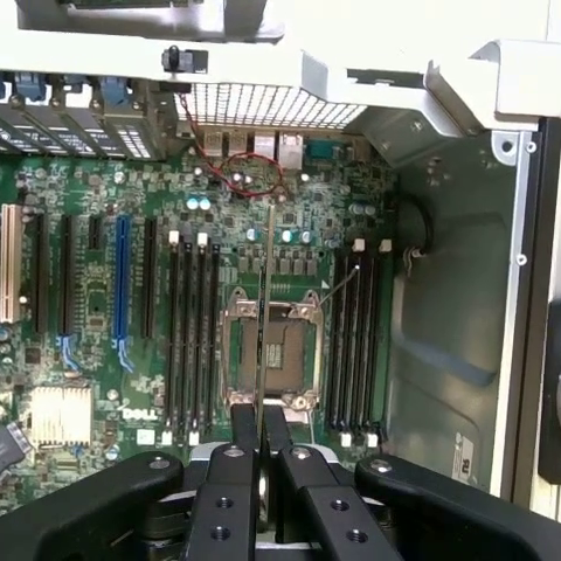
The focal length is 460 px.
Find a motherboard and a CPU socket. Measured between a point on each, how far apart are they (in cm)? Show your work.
Motherboard: at (119, 274), depth ≈ 34.0 cm
CPU socket: at (293, 338), depth ≈ 35.7 cm
Difference in the image plane ≈ 14.0 cm
Depth difference = 35.7 − 34.0 = 1.7 cm
Distance = √(difference in the image plane² + depth difference²) = √(14.0² + 1.7²) = 14.1 cm
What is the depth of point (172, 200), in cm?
34.7
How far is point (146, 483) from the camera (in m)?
0.094
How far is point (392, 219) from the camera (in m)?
0.353
